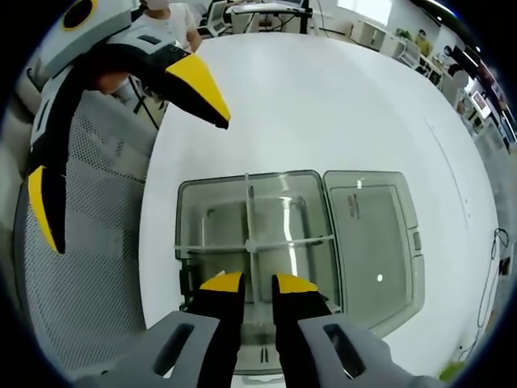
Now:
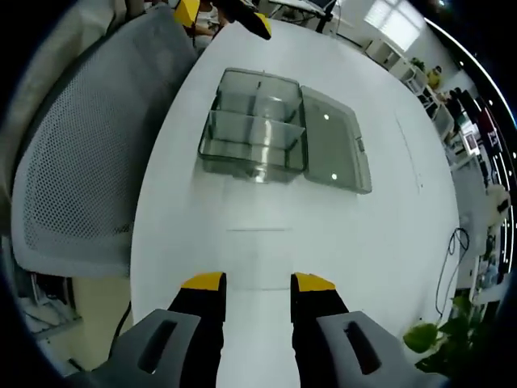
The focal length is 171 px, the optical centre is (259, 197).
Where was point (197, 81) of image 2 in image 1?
[160, 188]
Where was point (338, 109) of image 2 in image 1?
[381, 184]
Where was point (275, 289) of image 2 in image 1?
out of view
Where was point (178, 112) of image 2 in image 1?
[152, 258]
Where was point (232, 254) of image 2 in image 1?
out of view
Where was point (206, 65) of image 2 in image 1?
[167, 148]
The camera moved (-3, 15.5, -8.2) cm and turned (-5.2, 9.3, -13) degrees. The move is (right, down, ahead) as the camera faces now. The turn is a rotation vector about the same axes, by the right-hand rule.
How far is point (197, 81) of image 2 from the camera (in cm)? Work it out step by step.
Match in image 1: (160, 188)
Lens distortion: too large to triangulate
Depth by eye ≈ 24.4 cm
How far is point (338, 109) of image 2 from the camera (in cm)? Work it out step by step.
Match in image 1: (381, 184)
Lens distortion: too large to triangulate
Depth by eye ≈ 25.3 cm
